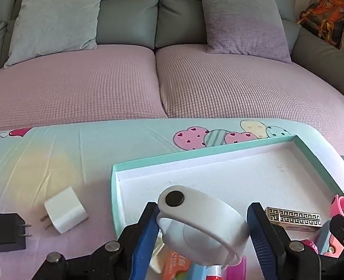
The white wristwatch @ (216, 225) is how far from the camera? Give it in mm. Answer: 89 millimeters
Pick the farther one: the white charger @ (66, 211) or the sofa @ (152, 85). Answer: the sofa
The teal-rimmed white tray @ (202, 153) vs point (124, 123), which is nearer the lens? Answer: the teal-rimmed white tray @ (202, 153)
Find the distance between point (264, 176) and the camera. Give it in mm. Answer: 266 millimeters
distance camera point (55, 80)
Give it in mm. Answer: 468 millimeters
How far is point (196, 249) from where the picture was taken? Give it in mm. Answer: 110 millimeters
